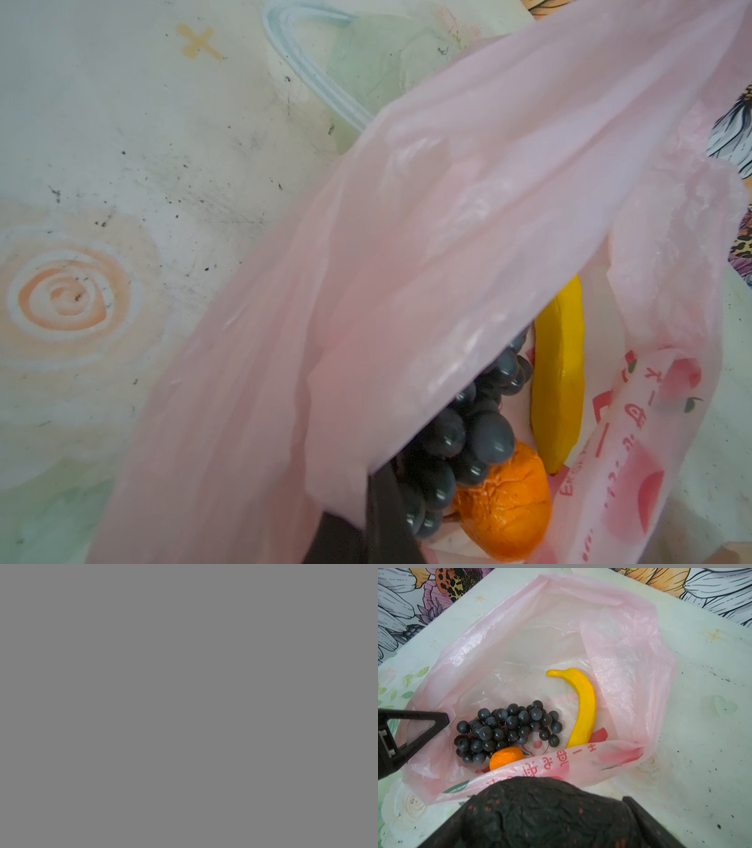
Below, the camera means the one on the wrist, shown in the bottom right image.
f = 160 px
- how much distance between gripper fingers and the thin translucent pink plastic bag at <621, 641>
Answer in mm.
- About 202 mm from the thin translucent pink plastic bag at <621, 641>.
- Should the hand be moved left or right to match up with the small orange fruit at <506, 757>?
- Left, judging by the image.
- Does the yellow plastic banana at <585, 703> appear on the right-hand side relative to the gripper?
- yes
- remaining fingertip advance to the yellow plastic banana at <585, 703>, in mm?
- Approximately 167 mm.
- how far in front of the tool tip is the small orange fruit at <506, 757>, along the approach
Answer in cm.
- 10.5 cm or so.
